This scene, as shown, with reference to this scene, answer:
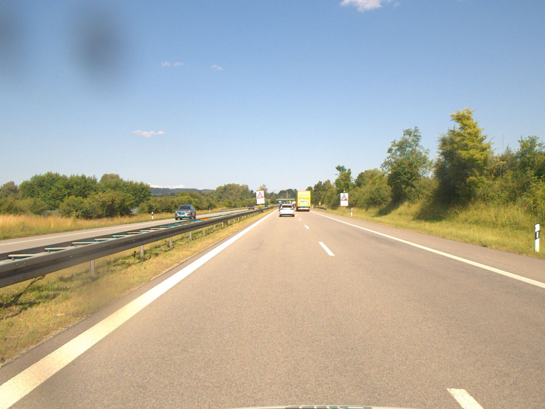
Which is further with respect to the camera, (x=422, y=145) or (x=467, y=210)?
(x=422, y=145)

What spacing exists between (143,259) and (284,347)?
9.40 metres

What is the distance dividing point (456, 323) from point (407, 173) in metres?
50.7

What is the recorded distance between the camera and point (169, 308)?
807cm

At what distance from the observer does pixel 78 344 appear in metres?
6.07

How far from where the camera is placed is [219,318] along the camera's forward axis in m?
7.39

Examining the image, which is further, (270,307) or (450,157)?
(450,157)

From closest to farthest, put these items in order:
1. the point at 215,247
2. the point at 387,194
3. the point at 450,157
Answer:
the point at 215,247 < the point at 450,157 < the point at 387,194

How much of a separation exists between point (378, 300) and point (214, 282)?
11.5 ft

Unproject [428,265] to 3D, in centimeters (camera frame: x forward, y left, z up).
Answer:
(1361, -390, -145)

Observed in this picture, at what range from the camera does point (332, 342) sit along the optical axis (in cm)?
612

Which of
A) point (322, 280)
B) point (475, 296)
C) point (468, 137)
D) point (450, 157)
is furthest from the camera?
point (450, 157)

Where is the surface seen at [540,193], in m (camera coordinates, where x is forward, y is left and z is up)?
(25.95, -12.93, 0.52)

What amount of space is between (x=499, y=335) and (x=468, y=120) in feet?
101

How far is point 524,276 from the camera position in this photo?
11604mm

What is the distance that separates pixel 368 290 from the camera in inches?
385

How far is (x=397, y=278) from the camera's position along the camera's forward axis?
11.3m

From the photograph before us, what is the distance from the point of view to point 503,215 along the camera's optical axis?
28.9 m

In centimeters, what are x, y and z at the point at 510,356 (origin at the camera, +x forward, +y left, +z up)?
(552, -243, -148)

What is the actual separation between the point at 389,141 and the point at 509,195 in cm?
2721

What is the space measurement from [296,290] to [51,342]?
4.50 meters

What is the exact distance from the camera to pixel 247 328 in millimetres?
6829

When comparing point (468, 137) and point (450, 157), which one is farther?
point (450, 157)
